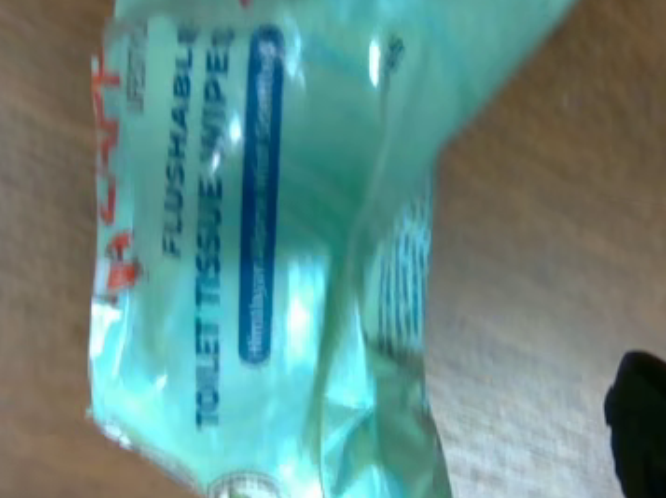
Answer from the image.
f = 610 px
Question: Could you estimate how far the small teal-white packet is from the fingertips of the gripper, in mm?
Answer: 57 millimetres.

